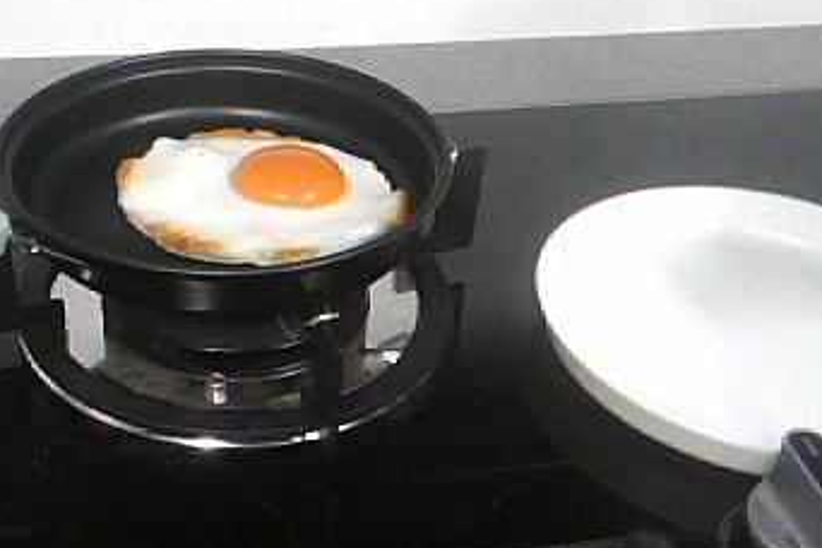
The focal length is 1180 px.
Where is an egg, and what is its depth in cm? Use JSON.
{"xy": [224, 193], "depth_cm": 43.5}
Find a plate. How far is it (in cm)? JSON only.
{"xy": [727, 318], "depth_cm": 50.3}
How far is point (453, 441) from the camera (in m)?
0.444
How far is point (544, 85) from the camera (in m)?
0.700
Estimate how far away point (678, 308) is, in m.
0.509
